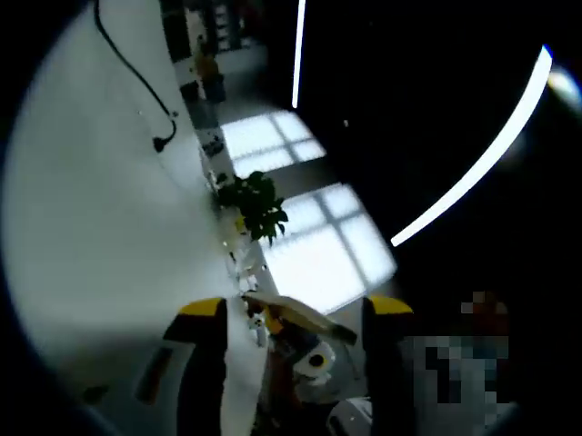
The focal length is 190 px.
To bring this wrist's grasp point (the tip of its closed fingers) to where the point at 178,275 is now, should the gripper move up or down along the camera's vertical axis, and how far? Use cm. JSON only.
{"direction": "down", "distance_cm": 4.9}

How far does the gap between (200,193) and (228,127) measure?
3507 mm

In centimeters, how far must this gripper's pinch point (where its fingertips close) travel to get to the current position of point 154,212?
26.3

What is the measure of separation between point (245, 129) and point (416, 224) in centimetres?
350.9

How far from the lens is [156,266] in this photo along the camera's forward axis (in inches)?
7.96

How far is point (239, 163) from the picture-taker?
3.156m

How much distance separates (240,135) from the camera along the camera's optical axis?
3.454 meters

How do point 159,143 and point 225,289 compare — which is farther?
point 225,289

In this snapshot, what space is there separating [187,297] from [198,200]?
17.22 inches

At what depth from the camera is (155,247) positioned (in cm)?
21.9

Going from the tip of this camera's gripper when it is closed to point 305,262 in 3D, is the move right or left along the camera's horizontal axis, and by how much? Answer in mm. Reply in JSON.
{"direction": "right", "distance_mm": 120}

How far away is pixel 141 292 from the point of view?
144 millimetres

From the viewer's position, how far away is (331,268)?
2.546m

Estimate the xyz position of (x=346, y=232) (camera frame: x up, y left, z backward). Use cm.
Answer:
(-24.0, -74.9, -280.6)

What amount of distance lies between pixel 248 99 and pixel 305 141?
2062 mm

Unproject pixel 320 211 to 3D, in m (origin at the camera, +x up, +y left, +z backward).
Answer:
(0.077, -0.369, -2.905)

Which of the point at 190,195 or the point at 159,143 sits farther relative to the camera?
the point at 190,195

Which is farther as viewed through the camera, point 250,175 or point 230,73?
point 230,73

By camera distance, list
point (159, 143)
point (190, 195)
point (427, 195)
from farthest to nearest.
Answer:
1. point (427, 195)
2. point (190, 195)
3. point (159, 143)

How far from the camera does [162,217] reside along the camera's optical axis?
27.2 cm

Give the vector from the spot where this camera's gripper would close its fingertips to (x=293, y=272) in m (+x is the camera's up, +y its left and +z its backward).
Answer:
(-0.706, 0.040, -2.334)

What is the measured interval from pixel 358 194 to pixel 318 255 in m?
1.296

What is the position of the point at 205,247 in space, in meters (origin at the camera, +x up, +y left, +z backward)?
(-0.091, 0.265, -0.502)

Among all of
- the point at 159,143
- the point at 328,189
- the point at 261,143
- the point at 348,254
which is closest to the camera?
the point at 159,143

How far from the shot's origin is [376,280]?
2538mm

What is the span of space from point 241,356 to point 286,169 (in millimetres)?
3025

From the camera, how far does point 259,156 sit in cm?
326.1
